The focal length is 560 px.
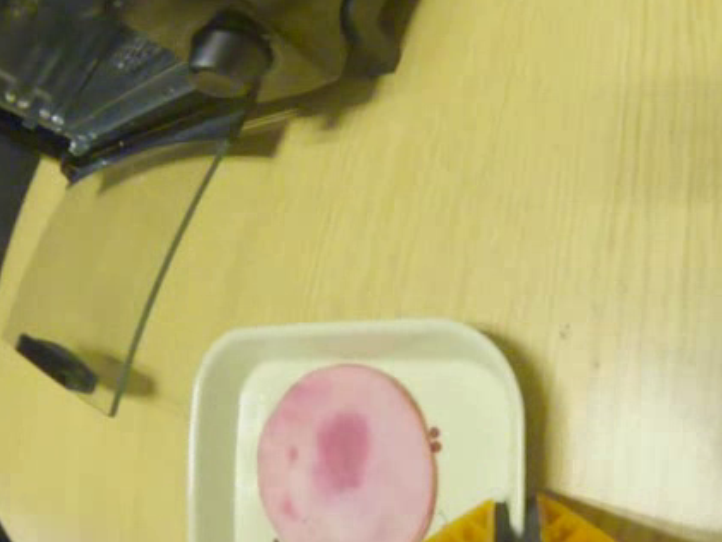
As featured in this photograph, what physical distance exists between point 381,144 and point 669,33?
0.126 meters

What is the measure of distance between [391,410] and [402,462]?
0.063ft

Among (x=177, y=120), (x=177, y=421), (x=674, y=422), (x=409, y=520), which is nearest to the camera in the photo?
(x=674, y=422)

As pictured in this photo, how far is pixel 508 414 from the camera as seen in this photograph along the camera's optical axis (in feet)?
0.482

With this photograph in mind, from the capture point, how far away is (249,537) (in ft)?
0.653

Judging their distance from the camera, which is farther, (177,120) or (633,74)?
(177,120)

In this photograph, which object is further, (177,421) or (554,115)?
(177,421)

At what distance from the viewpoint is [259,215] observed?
0.879 feet

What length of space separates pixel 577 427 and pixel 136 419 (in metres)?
0.257

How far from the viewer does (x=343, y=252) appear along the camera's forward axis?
0.714ft

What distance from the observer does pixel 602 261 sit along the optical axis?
0.474 feet

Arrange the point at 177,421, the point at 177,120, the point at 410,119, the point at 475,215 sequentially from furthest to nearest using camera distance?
the point at 177,120 → the point at 177,421 → the point at 410,119 → the point at 475,215

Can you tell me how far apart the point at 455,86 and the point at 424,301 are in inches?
4.03

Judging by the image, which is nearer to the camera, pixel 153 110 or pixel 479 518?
pixel 479 518

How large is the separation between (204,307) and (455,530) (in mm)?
192

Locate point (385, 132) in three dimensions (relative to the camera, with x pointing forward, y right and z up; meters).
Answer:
(0.228, 0.008, 0.067)

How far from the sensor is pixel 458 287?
175 millimetres

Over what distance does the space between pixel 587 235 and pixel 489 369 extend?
0.054 meters

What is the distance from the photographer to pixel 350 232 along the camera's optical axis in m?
0.219

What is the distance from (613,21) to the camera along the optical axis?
0.170 metres

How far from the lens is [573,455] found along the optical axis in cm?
13.2

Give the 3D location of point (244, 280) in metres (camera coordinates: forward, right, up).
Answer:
(0.258, -0.056, -0.005)

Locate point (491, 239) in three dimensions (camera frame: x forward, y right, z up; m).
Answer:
(0.173, 0.042, 0.012)
